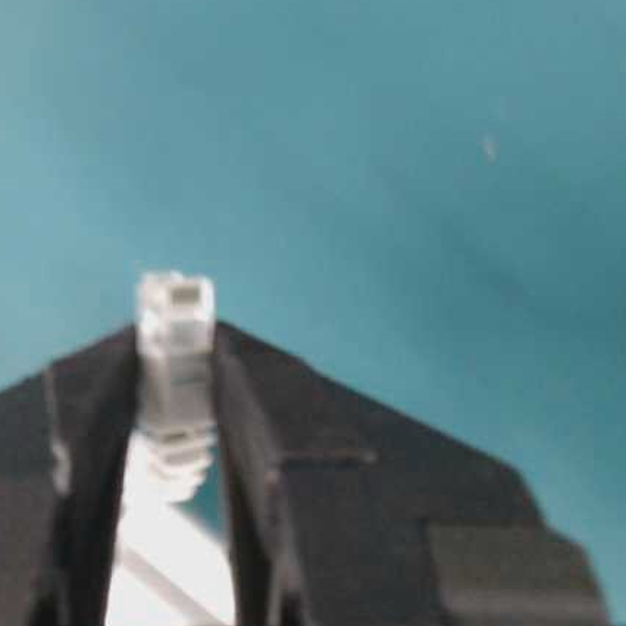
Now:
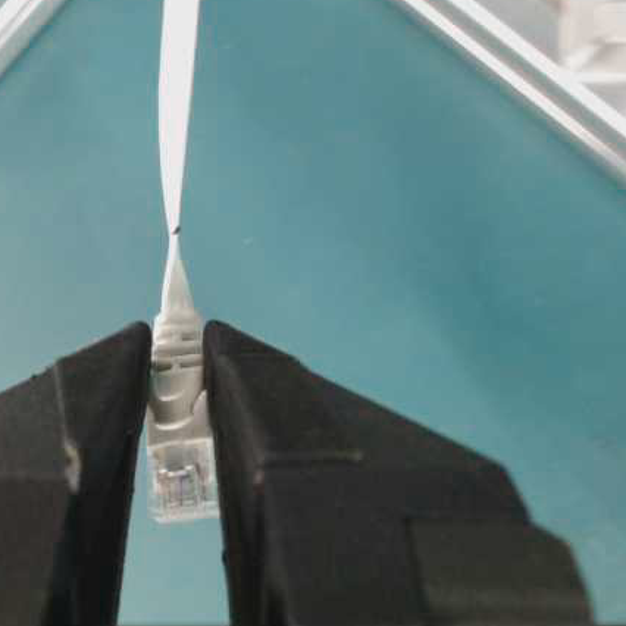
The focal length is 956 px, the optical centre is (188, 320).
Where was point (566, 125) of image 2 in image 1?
out of view
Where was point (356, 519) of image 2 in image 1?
on the gripper
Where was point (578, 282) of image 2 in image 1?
out of view
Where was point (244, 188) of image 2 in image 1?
out of view
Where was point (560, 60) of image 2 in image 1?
out of view
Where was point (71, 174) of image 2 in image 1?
out of view
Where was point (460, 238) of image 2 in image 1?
out of view
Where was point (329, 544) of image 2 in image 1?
on the gripper
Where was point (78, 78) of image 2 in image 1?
out of view
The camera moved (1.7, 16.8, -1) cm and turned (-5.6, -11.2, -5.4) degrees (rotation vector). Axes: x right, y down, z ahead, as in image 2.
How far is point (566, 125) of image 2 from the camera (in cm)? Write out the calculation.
Match in image 1: out of view, so can't triangulate
Depth ≈ 21.5 cm
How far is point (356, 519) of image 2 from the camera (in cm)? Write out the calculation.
Match in image 1: it moves with the camera, so can't triangulate
Depth ≈ 7.8 cm
